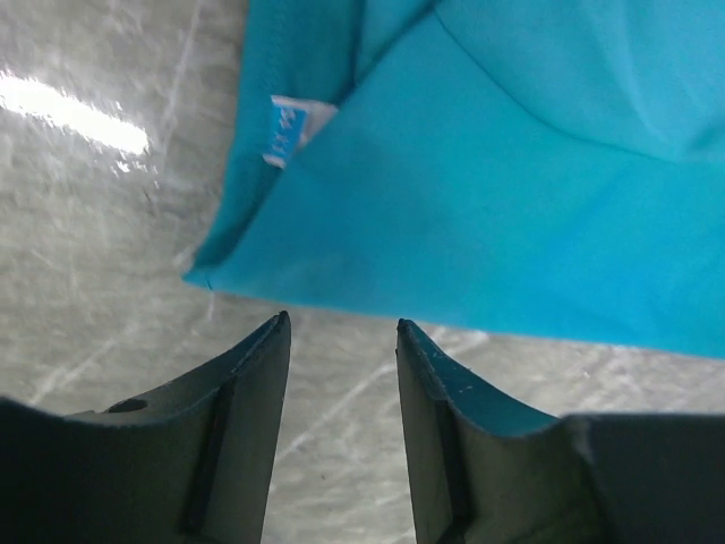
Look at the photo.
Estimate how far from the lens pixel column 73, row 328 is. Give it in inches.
7.5 in.

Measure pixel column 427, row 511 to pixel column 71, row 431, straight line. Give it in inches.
2.6 in.

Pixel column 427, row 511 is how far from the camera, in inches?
3.3 in.

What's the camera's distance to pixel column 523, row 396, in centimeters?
32.2 cm.

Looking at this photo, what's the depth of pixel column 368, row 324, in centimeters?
23.9 cm.

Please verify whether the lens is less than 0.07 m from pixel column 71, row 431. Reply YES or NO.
YES.

